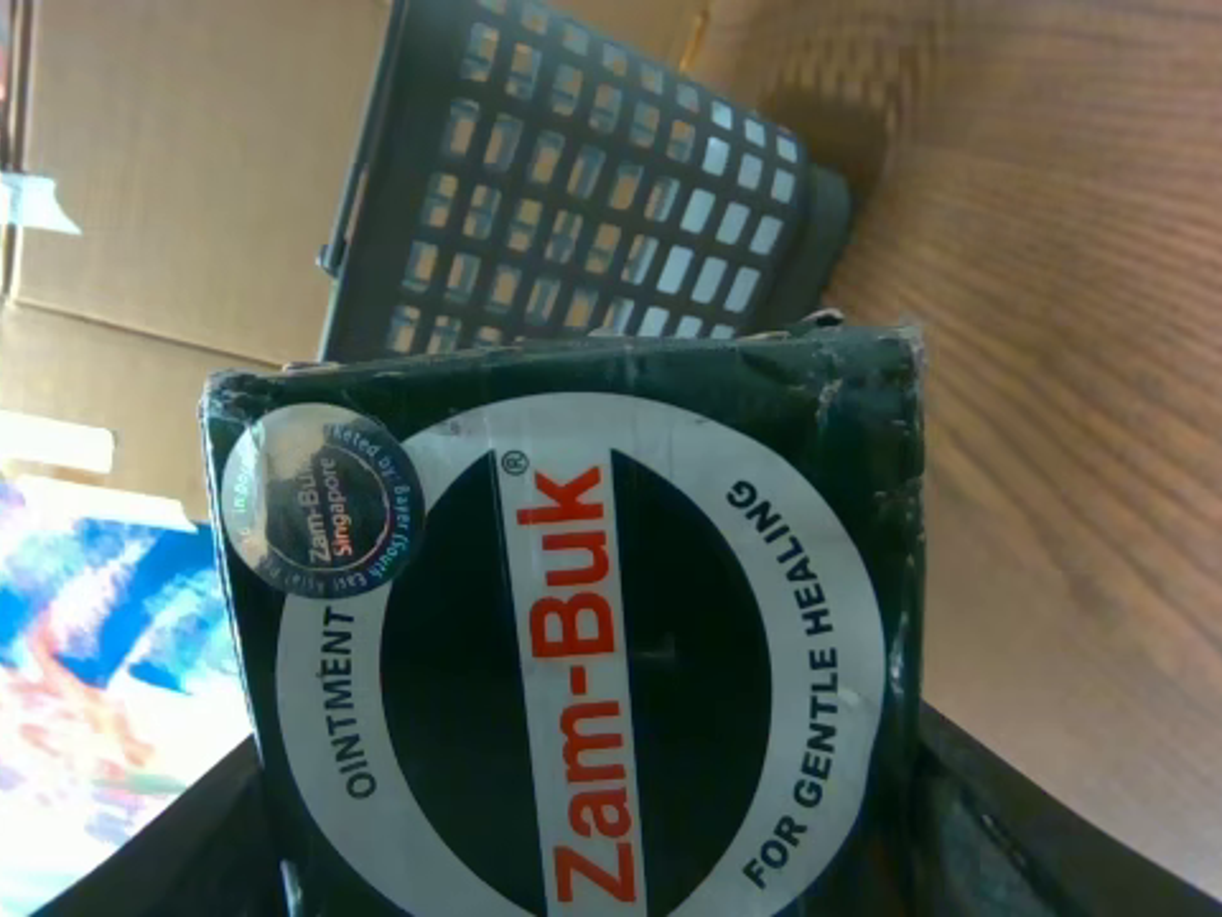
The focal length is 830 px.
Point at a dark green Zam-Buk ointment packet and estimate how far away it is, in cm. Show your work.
Position in the image: (568, 546)
Edges: (237, 635), (919, 620)
Span in the image = sqrt((919 - 237)^2 + (635 - 620)^2) = 682 px
True span: about 5.7 cm
Depth = focal length * true span / span in the image = 830 * 5.7 / 682 = 6.9 cm
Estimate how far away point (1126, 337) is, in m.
0.293
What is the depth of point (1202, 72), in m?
0.287
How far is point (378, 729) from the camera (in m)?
0.070
